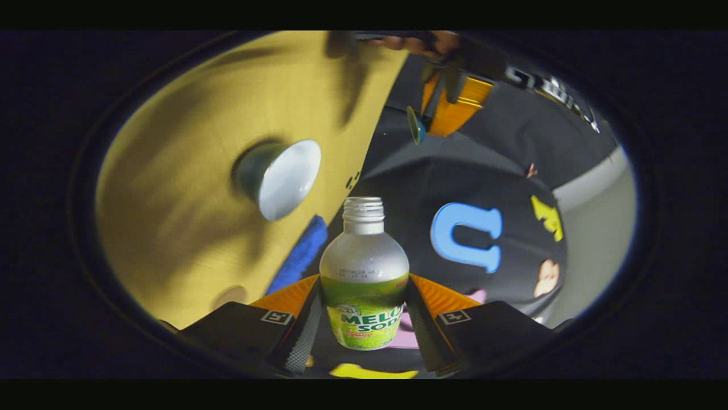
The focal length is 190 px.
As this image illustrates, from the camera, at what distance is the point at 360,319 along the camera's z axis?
0.109 metres

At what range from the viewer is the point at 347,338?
11.6cm

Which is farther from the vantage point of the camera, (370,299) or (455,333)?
(370,299)

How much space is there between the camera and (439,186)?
1.694ft

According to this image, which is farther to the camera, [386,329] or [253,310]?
[386,329]

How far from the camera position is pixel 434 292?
0.341 ft

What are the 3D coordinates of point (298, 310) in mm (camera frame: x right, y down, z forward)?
(-38, 66, 85)

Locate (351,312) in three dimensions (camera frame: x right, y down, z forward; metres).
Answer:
(-0.010, 0.083, 0.109)

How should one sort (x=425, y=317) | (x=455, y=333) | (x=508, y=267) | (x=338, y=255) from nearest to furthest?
(x=455, y=333) < (x=425, y=317) < (x=338, y=255) < (x=508, y=267)

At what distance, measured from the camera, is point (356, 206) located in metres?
0.119

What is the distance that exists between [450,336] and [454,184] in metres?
0.529

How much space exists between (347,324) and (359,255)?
0.068 m

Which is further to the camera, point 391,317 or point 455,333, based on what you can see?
point 391,317

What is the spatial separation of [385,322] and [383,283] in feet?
0.144

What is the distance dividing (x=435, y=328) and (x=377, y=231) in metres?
0.079

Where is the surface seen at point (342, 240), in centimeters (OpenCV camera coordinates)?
(-1.5, 2.3, 12.1)

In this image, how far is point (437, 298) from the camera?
0.096 metres

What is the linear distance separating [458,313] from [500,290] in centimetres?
55.4

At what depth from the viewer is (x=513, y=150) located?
1.426 ft

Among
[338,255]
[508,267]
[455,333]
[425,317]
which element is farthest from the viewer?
[508,267]

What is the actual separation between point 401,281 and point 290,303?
0.075 m

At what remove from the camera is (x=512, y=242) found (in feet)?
1.531

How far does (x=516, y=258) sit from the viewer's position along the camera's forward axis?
0.446m
